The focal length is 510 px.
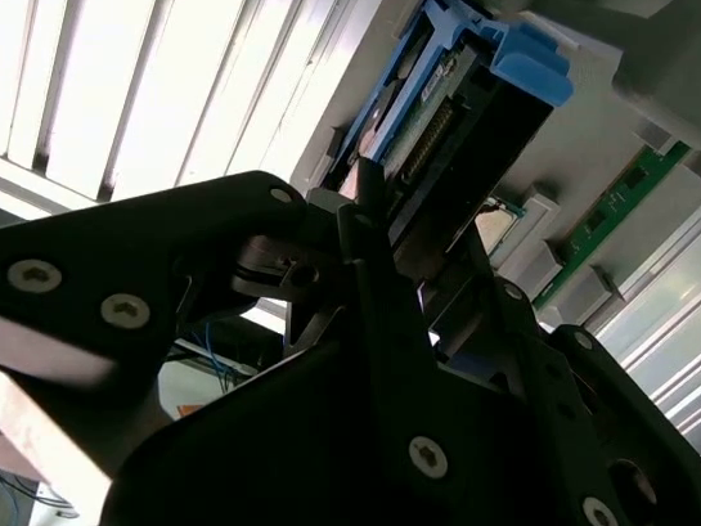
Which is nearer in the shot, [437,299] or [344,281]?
[344,281]

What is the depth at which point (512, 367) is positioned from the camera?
9.7cm

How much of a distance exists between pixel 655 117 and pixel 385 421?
107mm

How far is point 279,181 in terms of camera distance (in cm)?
11.6

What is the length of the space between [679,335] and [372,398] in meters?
0.339

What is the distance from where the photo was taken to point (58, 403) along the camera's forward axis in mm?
66

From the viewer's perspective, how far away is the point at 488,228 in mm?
279

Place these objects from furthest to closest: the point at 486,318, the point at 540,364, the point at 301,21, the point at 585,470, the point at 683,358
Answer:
the point at 683,358 > the point at 301,21 > the point at 486,318 > the point at 540,364 > the point at 585,470

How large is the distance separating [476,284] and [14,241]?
9.8cm

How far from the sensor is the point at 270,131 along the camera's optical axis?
0.281m

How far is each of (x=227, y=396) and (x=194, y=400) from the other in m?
1.427

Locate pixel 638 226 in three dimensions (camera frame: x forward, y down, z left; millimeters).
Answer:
(283, -21, -165)

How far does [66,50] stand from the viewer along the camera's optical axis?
0.877 ft

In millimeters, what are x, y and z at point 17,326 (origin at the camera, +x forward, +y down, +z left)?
(62, 8, 40)

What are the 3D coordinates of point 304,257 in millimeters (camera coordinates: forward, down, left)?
(109, -1, 10)

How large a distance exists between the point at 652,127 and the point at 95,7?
28.8cm

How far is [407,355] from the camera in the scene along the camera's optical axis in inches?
3.15

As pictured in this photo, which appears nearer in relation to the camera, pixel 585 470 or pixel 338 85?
pixel 585 470

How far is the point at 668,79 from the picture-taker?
0.382 ft

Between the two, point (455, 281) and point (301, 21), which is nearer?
point (455, 281)

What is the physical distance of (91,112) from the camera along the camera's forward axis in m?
0.285

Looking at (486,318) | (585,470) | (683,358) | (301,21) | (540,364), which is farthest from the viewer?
(683,358)

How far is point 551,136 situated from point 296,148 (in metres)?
0.137
